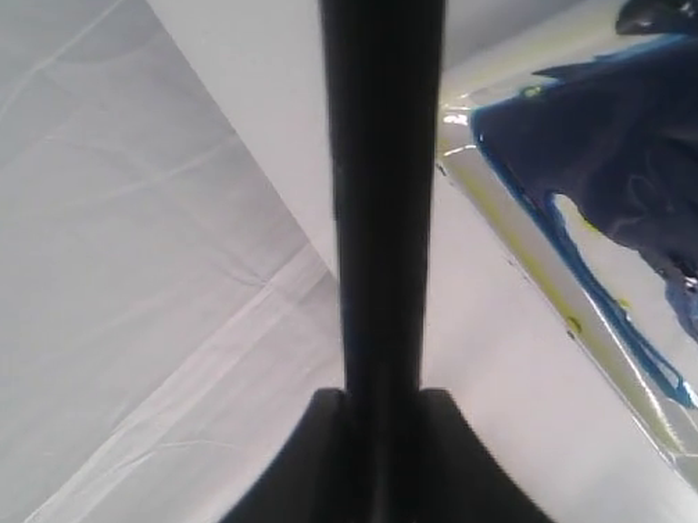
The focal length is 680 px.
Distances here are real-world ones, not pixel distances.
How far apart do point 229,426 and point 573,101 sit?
0.738 meters

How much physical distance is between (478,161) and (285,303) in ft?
1.931

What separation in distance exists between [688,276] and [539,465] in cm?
42.0

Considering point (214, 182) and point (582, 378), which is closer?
point (582, 378)

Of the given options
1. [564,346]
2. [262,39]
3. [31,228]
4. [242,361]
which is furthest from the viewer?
[242,361]

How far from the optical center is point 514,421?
1.632ft

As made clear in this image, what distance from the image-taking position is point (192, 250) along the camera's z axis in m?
0.662

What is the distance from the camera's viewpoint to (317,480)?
0.086 meters

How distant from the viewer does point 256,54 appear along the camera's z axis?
34.5 centimetres

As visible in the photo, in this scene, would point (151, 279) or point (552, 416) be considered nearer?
point (552, 416)

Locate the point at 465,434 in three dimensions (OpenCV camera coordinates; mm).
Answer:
(17, 25, 97)

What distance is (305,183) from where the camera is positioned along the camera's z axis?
476 mm

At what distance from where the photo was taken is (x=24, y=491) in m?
0.678

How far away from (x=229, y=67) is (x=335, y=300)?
1.480 ft

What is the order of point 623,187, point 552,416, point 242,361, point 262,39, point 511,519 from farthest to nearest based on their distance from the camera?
point 242,361 → point 552,416 → point 262,39 → point 623,187 → point 511,519

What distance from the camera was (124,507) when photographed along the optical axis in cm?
78.1

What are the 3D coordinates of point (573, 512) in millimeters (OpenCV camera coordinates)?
(191, 213, 578)

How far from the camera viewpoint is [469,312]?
14.79 inches

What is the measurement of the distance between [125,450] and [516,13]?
0.695 m

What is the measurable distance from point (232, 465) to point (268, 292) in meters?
0.259

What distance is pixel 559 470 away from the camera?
1.619ft

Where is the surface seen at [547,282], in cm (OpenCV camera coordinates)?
(6.5, 0.7, 22.2)

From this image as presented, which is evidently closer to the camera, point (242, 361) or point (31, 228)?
point (31, 228)
